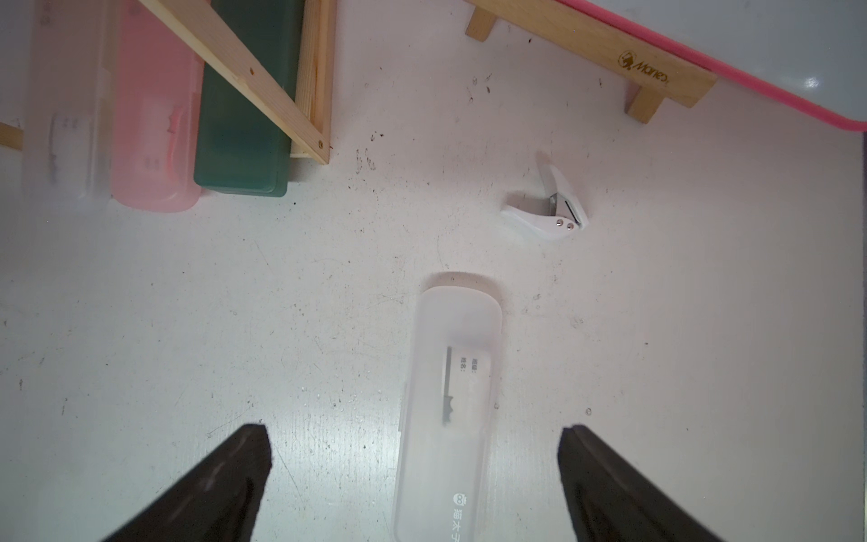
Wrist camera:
Which way must the wooden easel located at (664, 74) move to reach the pink case located at (158, 91), left or right?
Answer: Left.
The wooden easel located at (664, 74) stays put; if you carried the dark green case located at (242, 149) there, would you move it right or left across the image?
Answer: Right.
Looking at the photo, should the gripper move up or down to increase its distance from the pink case located at (158, 91)?
Answer: Down.
Moving the gripper 0.09 m ahead, are its fingertips carried past the dark green case located at (242, 149)? Write 1 for yes and 0 for no.
Answer: 0
Is the gripper's fingertip position short of the pink case located at (158, 91) after moving 0.1 m forward? Write 1 for yes and 0 for no.
Answer: 1
Is it true that advancing the gripper 0.091 m would make its fingertips undershoot the wooden easel located at (664, 74)? Write 1 for yes and 0 for no.
Answer: 1
